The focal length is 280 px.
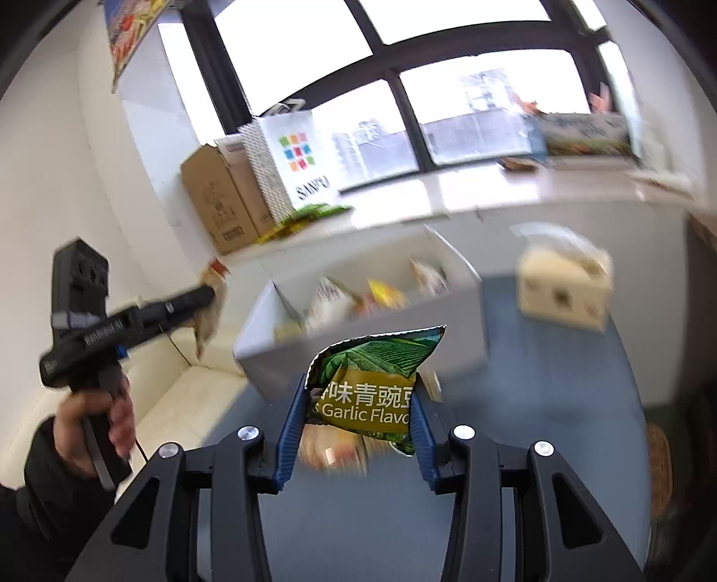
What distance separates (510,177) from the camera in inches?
20.40

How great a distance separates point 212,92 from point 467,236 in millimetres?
1340

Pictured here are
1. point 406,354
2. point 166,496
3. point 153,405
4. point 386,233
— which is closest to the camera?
point 166,496

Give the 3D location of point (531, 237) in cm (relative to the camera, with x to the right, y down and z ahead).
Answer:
(24.4, -9.9, 31.1)

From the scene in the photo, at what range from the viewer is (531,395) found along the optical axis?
24.1 centimetres

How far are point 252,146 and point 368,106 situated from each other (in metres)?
0.458

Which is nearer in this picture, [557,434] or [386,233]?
[557,434]

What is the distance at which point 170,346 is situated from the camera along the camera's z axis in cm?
114.1

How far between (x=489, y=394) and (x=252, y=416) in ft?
1.063

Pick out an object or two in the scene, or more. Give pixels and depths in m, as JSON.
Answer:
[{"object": "green garlic-flavour pea bag", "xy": [377, 381], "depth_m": 0.104}, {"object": "tissue pack", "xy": [565, 287], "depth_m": 0.267}]

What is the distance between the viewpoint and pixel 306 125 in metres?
0.863

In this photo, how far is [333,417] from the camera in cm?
10.4

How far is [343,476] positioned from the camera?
250 millimetres

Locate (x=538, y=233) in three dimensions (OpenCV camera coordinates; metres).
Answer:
(0.240, -0.099, 0.290)

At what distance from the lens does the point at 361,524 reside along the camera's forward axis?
0.650ft

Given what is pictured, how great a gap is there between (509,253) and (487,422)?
1.032 feet

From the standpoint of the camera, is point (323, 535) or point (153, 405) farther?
point (153, 405)

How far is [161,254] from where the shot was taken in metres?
0.919
